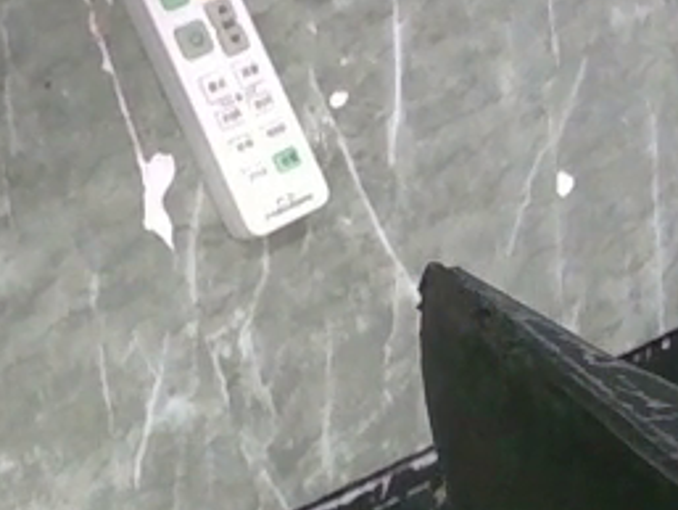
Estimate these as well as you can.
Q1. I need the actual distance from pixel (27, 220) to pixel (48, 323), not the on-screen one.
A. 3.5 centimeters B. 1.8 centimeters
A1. A. 3.5 centimeters

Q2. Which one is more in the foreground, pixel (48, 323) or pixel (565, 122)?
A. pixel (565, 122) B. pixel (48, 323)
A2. B. pixel (48, 323)

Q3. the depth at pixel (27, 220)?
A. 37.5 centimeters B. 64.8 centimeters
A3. A. 37.5 centimeters

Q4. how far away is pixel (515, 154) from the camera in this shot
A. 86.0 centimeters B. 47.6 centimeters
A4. B. 47.6 centimeters

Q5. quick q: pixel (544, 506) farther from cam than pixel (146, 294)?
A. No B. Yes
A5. A. No

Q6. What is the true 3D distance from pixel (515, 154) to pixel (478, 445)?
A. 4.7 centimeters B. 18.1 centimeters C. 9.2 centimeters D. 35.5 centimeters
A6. D. 35.5 centimeters

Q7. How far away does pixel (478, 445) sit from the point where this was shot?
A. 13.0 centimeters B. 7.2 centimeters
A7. A. 13.0 centimeters

